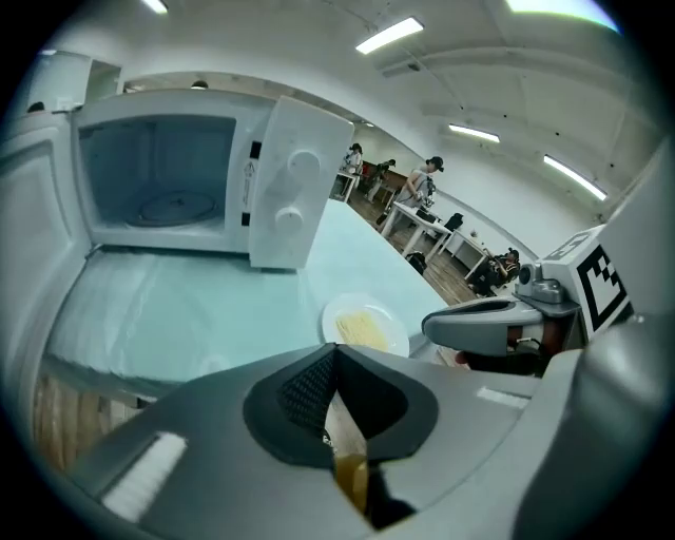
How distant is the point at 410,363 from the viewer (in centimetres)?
6.9

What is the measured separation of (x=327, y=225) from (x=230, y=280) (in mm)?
379

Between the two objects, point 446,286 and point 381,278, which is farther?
point 446,286

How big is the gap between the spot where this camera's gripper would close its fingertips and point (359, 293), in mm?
188

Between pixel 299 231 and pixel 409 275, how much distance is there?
366 mm

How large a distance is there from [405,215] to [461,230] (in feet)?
9.66

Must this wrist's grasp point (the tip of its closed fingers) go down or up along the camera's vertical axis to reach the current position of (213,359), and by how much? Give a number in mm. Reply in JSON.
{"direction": "down", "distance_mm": 48}

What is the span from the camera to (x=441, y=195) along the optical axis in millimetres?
4246

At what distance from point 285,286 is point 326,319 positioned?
0.09m

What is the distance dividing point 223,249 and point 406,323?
36.8 centimetres

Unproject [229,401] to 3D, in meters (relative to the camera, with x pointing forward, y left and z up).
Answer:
(0.040, 0.038, -0.047)

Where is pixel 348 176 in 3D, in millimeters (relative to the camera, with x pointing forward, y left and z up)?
(3699, -259, 2321)

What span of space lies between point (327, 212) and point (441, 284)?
8.365ft

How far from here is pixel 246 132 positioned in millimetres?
145

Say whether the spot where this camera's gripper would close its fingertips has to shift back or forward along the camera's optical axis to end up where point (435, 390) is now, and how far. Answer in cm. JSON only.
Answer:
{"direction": "back", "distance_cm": 6.4}

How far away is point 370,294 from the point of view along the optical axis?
1.064 ft

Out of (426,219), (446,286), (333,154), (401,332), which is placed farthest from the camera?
(446,286)

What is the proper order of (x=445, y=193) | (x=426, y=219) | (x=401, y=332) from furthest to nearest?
(x=445, y=193) → (x=426, y=219) → (x=401, y=332)

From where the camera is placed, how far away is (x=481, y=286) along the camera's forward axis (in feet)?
8.84

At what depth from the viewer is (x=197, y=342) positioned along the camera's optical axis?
140 millimetres

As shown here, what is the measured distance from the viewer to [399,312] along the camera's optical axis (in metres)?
0.31

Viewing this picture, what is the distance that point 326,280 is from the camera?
1.025ft

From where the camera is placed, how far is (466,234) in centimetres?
370.6

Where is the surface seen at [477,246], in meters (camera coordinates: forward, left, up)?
(2.929, -3.160, 0.498)

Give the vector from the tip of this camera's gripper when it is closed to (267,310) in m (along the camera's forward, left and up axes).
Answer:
(0.103, 0.110, -0.008)

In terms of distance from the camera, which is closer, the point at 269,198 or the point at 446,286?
the point at 269,198
